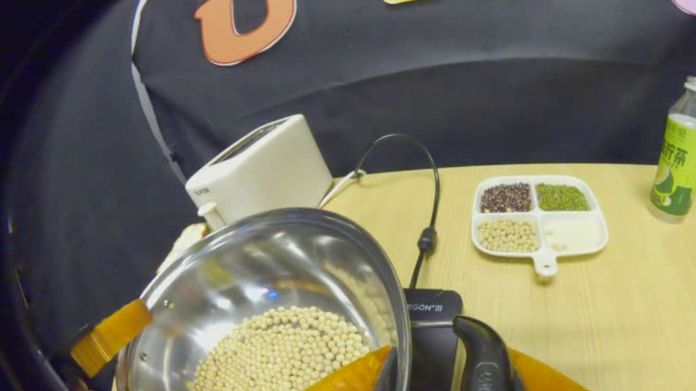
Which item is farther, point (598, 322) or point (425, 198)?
point (425, 198)

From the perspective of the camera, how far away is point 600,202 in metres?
0.28

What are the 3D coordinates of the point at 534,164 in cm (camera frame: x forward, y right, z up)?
(41.1, 29.8, 6.8)

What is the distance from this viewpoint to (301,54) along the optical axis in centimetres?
56.2

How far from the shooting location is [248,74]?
2.003 feet

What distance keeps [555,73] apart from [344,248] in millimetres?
512

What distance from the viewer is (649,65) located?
28.4 cm

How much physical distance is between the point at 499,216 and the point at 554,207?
7.6 centimetres

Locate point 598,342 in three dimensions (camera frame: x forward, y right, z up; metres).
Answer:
(0.146, 0.197, -0.135)

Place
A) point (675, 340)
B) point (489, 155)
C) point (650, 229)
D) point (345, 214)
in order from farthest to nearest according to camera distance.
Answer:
point (489, 155) > point (345, 214) > point (650, 229) > point (675, 340)

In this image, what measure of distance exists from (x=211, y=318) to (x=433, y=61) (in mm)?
561

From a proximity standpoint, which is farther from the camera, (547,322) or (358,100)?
(358,100)

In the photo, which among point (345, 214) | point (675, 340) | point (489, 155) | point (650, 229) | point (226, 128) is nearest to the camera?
point (675, 340)

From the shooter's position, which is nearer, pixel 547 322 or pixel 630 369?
pixel 630 369

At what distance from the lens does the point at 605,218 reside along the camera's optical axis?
0.26 metres

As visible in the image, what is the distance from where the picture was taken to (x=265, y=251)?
263mm

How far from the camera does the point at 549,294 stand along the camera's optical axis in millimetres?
214

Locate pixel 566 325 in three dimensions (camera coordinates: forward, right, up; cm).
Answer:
(17.7, 18.1, -12.5)

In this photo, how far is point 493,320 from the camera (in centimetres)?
21.9

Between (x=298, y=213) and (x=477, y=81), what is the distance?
1.450ft

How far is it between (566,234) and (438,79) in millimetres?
401

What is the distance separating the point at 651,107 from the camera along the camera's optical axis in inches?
12.75

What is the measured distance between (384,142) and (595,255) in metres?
0.48
